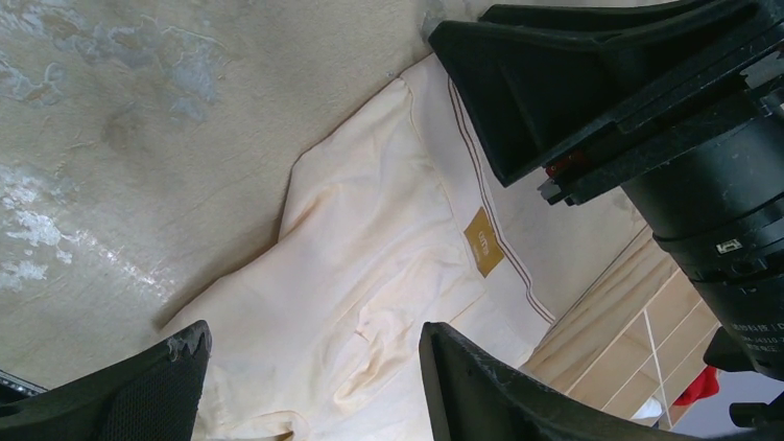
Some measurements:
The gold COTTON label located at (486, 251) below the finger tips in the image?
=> no
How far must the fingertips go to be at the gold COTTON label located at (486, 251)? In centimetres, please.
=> approx. 21.6 centimetres
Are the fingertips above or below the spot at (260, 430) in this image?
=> above
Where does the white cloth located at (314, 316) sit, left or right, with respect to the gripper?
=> left
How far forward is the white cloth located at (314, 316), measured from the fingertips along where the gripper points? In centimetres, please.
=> approx. 7.6 centimetres
